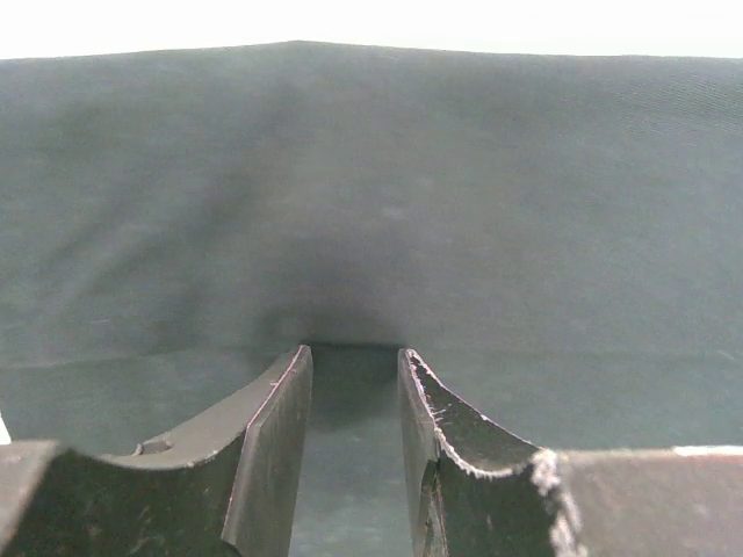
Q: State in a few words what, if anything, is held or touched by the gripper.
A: Possibly touching the dark fabric; nothing clearly held.
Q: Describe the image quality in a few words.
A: Soft, grainy and slightly hazy, with an overexposed top edge.
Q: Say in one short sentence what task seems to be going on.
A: The gripper seems to be handling or approaching a piece of dark fabric.
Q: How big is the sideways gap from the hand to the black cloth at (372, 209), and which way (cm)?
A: 0.6 right
